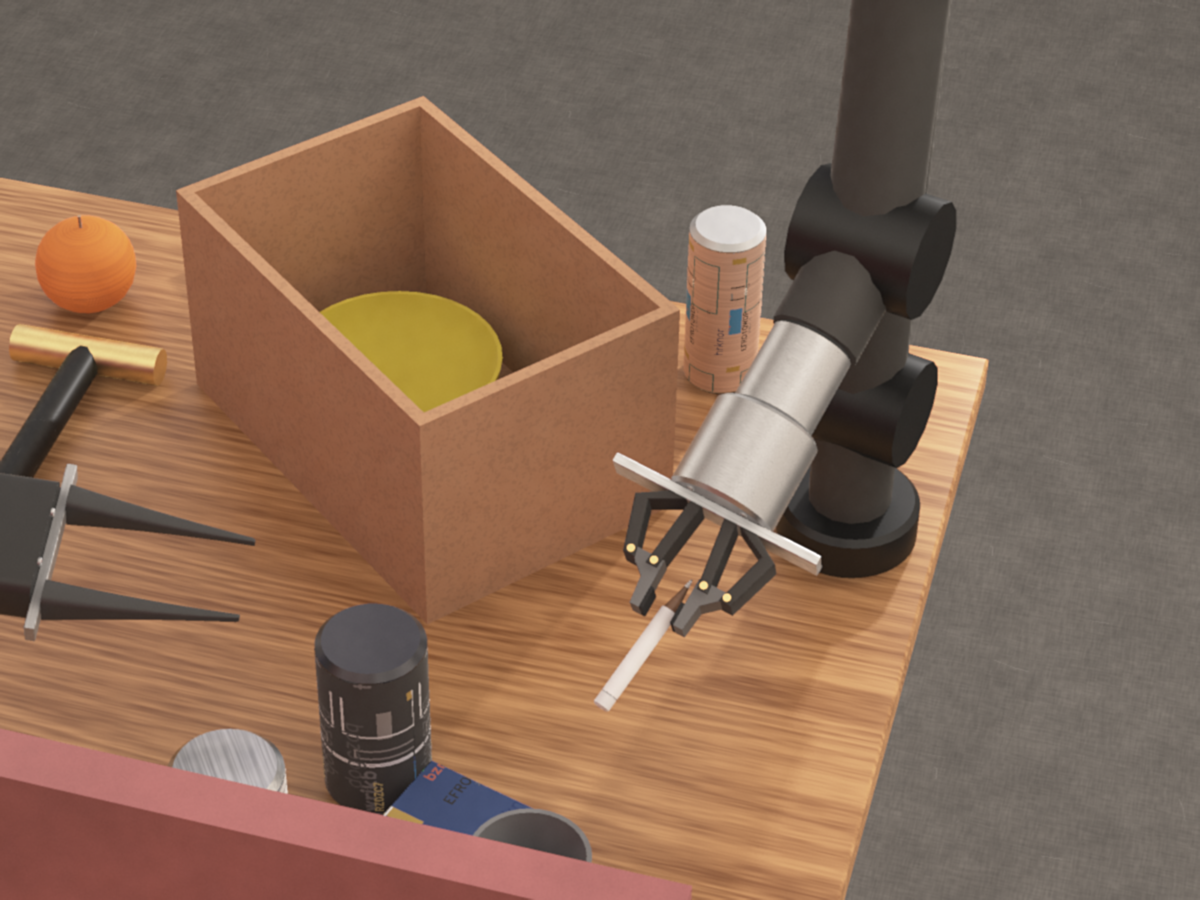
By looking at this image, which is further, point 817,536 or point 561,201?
point 561,201

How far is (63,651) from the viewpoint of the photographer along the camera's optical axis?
1.741 m

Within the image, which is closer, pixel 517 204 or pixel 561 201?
pixel 517 204

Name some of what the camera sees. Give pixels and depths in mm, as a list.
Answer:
- can (372,704): 1571 mm

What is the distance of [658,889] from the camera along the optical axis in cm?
87.7

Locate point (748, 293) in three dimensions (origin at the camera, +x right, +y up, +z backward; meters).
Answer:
(0.103, 0.109, -1.887)

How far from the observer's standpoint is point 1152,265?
3633 mm

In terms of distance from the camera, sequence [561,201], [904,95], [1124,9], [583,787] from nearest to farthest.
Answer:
[904,95] → [583,787] → [561,201] → [1124,9]

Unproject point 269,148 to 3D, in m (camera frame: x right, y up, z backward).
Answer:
(-0.464, 0.424, -3.809)

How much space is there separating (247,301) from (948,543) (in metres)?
1.565

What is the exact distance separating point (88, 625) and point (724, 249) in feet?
1.630

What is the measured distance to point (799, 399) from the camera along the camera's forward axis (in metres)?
1.550

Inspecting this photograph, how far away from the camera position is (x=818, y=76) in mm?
3968

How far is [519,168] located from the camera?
3781 millimetres

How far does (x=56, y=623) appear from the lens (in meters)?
1.760

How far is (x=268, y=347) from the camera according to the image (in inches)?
71.09

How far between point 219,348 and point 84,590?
1.327 ft

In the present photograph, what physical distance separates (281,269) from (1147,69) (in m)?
2.357
